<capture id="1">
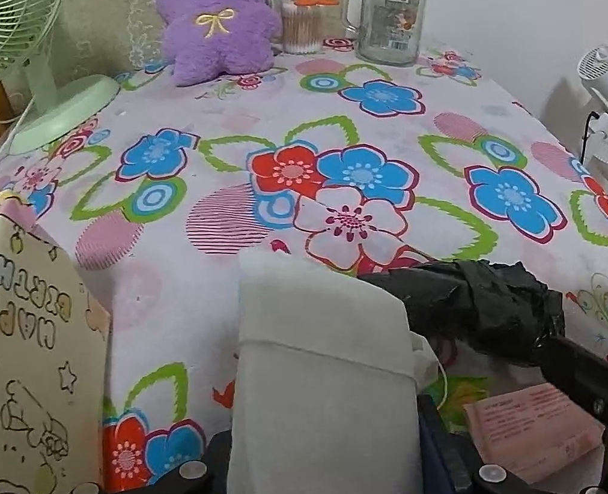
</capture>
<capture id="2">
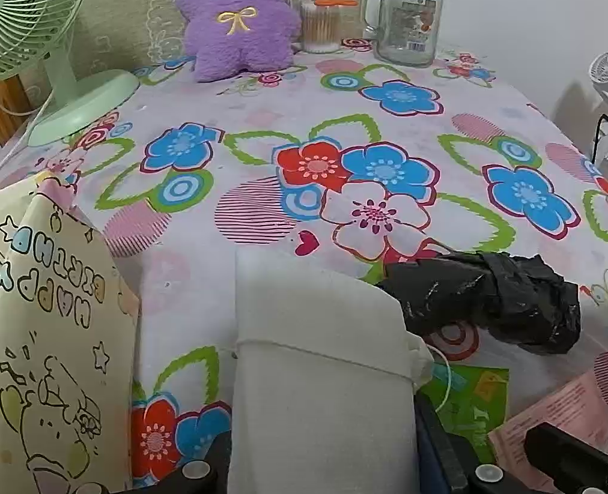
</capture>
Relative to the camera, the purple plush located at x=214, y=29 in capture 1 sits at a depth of 35.9 cm.
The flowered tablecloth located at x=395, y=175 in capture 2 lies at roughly 25.8 cm from the camera.
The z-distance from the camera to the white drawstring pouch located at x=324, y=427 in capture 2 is 8.1 cm.
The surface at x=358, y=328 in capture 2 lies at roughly 10.2 cm from the camera.
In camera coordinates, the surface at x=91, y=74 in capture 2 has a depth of 48.1 cm.
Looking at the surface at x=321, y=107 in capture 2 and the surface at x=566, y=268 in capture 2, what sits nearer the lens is the surface at x=566, y=268 in capture 2.
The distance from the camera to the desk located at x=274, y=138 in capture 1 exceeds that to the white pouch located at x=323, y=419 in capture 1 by 21.4 cm.
